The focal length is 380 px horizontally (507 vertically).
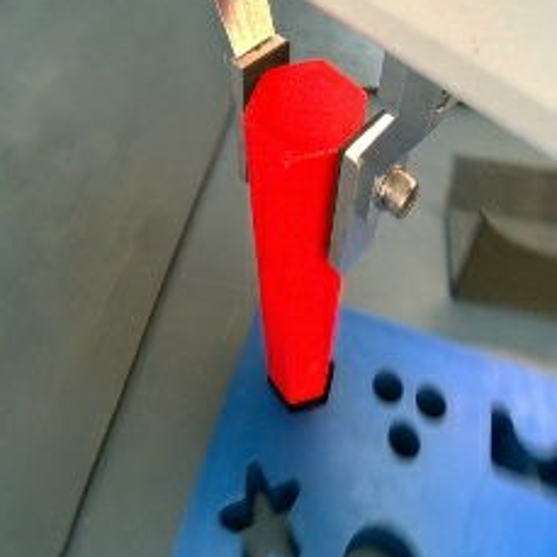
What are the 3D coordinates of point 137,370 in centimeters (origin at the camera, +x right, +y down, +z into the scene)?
(-11.4, 5.6, 30.7)

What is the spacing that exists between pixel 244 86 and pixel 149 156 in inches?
10.18

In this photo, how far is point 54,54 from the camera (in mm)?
308

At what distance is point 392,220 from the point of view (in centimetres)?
37.5

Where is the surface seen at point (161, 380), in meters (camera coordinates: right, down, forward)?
(-0.093, 0.061, 0.302)

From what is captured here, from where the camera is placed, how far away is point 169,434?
281 mm

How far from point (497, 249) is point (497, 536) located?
15.4 centimetres

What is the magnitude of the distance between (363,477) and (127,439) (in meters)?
0.173

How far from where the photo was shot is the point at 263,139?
11.6 cm

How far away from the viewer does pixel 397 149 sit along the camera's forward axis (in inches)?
4.13

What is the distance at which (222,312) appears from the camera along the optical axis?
330 mm

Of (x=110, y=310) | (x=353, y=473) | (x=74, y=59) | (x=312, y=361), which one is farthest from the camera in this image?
(x=74, y=59)

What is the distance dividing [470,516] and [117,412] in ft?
0.798

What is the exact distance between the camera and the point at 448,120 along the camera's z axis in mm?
448

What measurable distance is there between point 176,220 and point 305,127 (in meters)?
0.269

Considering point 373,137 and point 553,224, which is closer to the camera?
point 373,137

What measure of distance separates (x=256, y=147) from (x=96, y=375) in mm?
220

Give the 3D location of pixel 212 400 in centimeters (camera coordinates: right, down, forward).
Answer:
(-5.1, 7.0, 29.3)

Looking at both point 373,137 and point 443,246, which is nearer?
point 373,137

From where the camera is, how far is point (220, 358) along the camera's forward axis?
30.9cm

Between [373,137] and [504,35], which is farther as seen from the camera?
[373,137]

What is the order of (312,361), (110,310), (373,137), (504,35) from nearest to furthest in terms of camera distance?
(504,35) → (373,137) → (312,361) → (110,310)

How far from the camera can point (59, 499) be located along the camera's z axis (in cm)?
24.5
